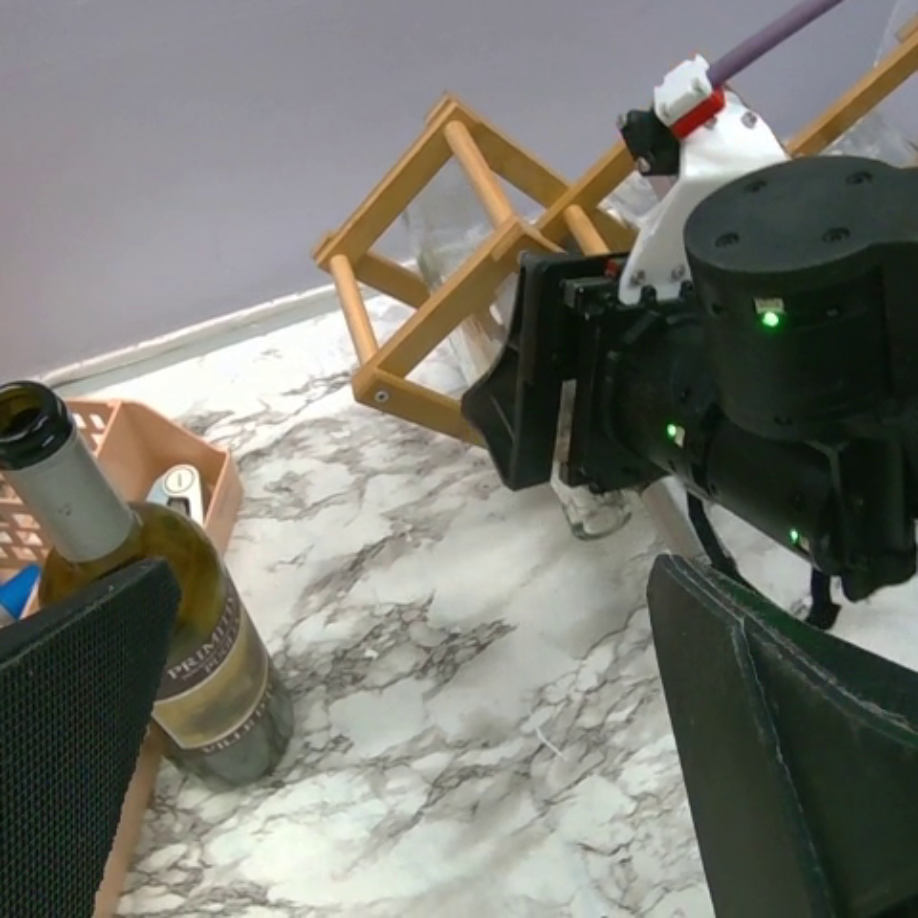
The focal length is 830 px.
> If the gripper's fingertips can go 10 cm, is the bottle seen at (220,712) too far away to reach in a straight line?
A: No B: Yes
B
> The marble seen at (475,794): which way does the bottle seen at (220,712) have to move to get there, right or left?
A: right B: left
A
